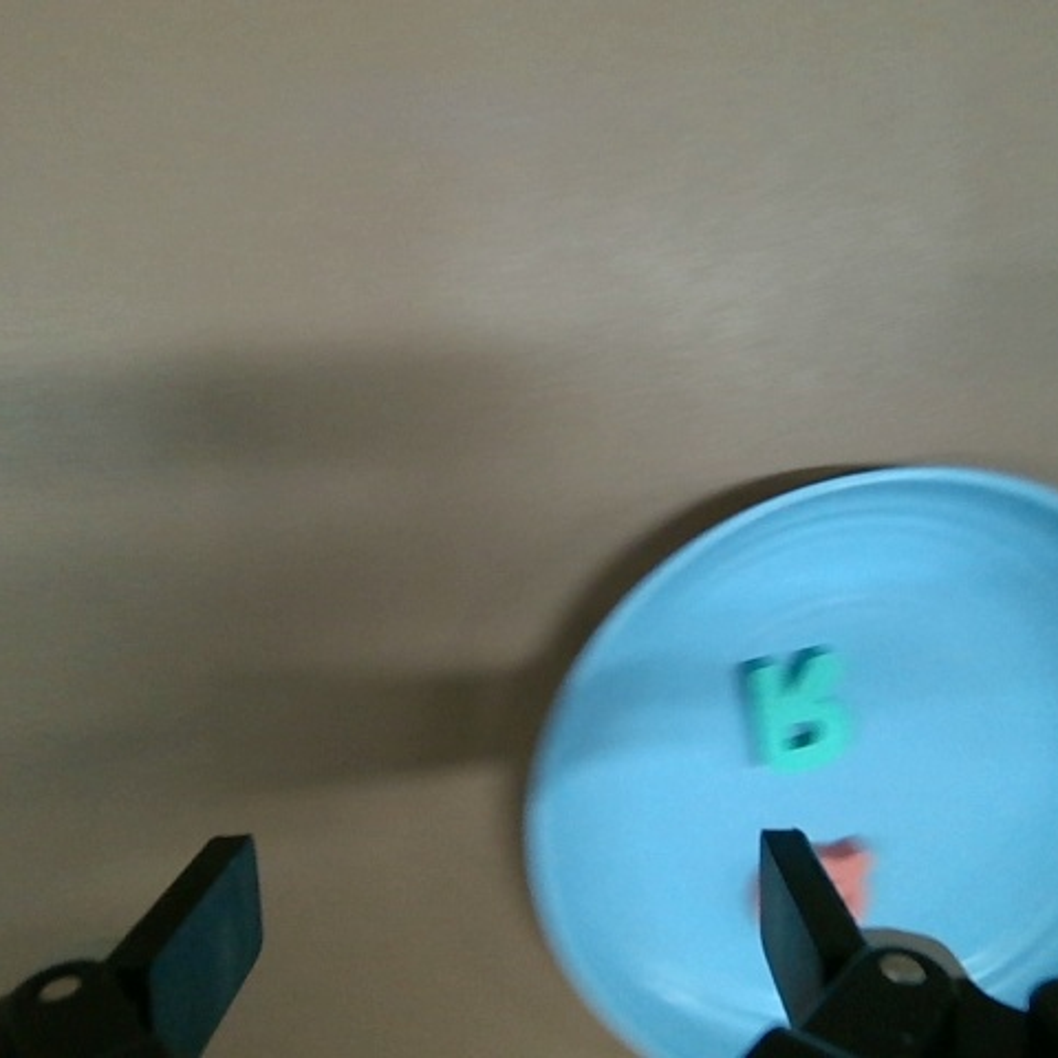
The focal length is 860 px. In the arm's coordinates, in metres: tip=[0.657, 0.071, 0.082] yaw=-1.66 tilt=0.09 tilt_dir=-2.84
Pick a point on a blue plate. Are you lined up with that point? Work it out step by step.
Blue plate: at (1034, 776)
Going straight down, the gripper lands at: (516, 681)
Offset right in the image ≈ 0.158 m
Offset up in the image ≈ -0.034 m
Image right, in the arm's axes = (cos(yaw), sin(yaw)) = (cos(-1.66), sin(-1.66)) = (-0.089, -0.996)
Image up, in the arm's axes = (-sin(yaw), cos(yaw)) = (0.996, -0.089)
Move = offset right × image right + offset up × image up = 0.158 × (-0.089, -0.996) + (-0.034) × (0.996, -0.089) = (-0.048, -0.154) m
Goal = tip + move = (0.657, 0.071) + (-0.048, -0.154) = (0.609, -0.083) m
Length of the move = √((-0.048)² + (-0.154)²) = 0.161 m
Lined up (within 0.02 m)? 0.161 ≥ 0.02, so no
